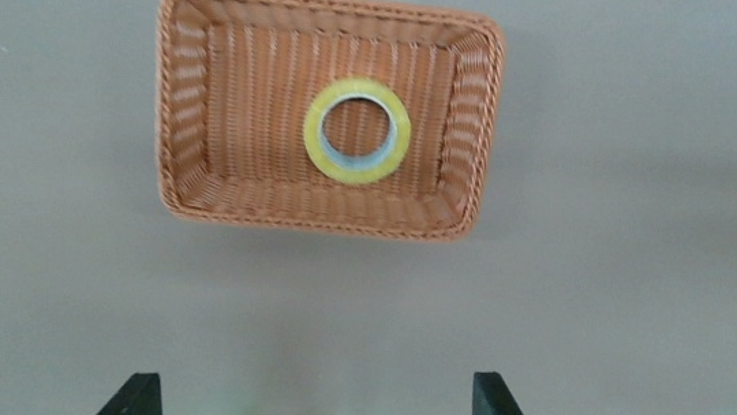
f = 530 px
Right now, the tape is 43 centimetres from the gripper tips.
